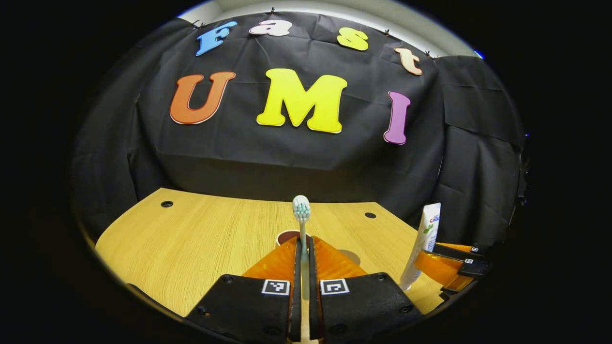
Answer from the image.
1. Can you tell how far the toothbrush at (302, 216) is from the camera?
roughly 122 mm
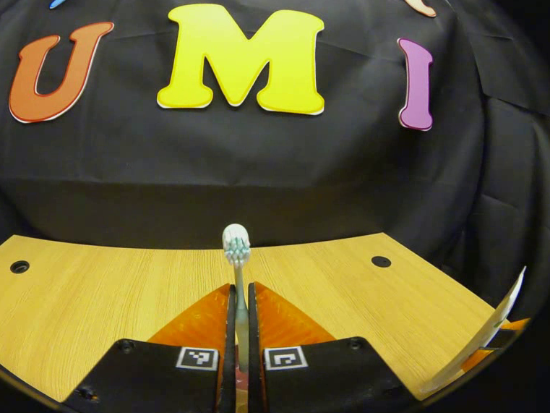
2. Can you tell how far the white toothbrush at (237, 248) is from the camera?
roughly 126 mm
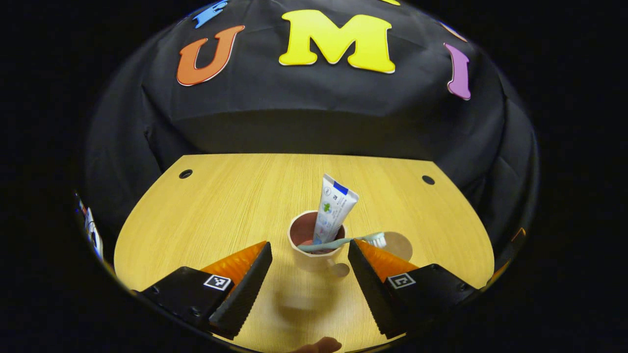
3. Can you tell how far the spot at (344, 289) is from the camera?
roughly 192 mm
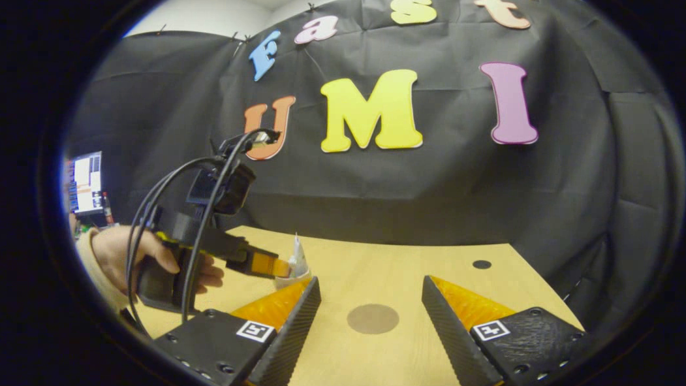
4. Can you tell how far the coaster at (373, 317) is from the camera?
roughly 328 mm
